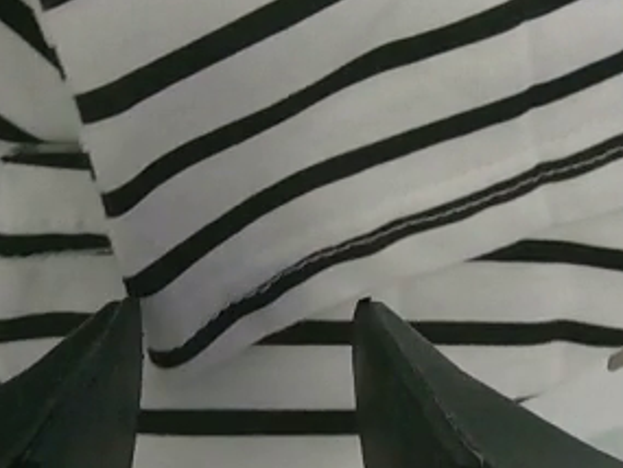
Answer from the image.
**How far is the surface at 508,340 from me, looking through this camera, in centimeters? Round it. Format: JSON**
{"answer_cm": 20}

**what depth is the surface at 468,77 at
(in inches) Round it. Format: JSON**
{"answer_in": 7}

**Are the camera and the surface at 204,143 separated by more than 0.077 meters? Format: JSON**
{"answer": true}

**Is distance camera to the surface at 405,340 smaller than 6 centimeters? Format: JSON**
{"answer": false}

